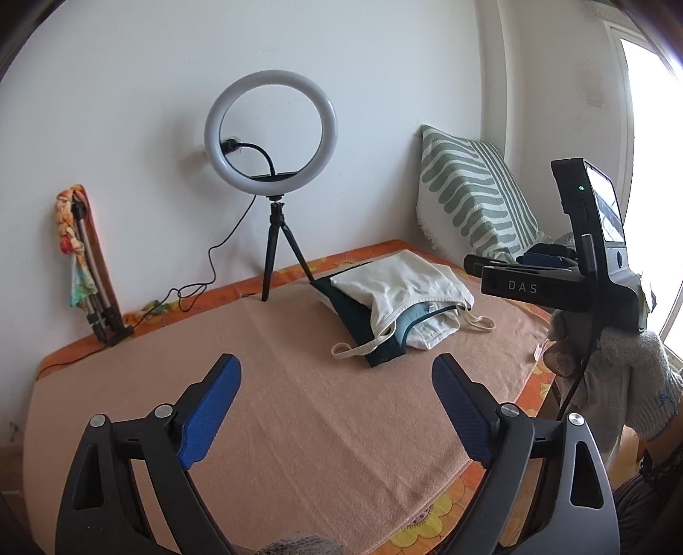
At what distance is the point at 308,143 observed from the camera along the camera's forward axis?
1.905ft

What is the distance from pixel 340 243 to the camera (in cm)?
77.2

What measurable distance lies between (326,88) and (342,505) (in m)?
0.799

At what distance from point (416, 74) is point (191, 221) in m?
0.827

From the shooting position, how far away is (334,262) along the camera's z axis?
2.400ft

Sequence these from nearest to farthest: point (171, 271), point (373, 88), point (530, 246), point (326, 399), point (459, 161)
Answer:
point (326, 399), point (171, 271), point (373, 88), point (459, 161), point (530, 246)

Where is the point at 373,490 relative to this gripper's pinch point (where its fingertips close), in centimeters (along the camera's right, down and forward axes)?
(3.9, 18.6, 8.3)

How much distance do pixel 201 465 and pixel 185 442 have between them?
10.33 inches

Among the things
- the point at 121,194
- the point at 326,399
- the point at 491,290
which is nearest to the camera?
the point at 491,290

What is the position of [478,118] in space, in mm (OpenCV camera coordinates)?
(653, -761, 908)

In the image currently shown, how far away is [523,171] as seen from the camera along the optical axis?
1143mm

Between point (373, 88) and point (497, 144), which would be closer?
point (373, 88)

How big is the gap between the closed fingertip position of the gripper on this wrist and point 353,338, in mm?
318

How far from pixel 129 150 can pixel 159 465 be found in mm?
579

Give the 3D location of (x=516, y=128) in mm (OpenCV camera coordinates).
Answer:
(933, -805, 951)

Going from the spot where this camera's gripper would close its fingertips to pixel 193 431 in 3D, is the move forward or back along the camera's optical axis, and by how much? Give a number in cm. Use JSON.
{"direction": "back", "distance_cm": 6.6}

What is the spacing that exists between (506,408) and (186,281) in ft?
2.082

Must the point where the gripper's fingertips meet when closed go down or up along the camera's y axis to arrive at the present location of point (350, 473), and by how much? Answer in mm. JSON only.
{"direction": "down", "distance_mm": 175}

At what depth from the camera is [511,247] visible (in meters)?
0.763

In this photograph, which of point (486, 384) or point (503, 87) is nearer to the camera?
point (486, 384)

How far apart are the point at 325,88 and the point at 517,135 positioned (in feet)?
3.695

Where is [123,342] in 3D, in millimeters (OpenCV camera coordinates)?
(-449, 125, 407)

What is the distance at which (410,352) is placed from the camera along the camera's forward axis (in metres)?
0.407

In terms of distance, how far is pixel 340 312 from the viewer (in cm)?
45.5

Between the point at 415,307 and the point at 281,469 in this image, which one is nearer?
the point at 281,469

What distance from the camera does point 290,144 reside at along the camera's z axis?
21.87 inches

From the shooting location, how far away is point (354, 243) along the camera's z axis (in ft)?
2.628
